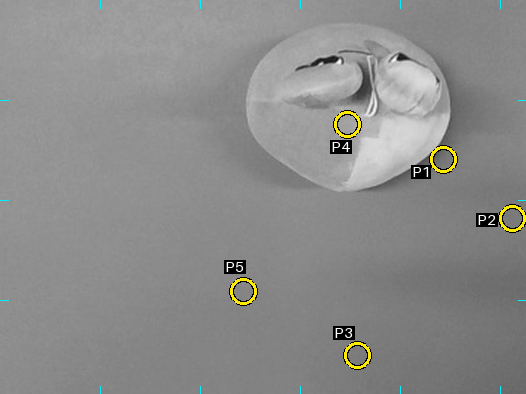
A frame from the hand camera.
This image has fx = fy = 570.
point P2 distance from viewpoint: 57.7 centimetres
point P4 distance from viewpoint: 45.3 centimetres
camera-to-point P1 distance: 57.7 centimetres
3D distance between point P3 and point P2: 22.9 centimetres
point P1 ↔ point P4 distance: 17.3 centimetres
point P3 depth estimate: 63.2 centimetres
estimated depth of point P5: 63.9 centimetres
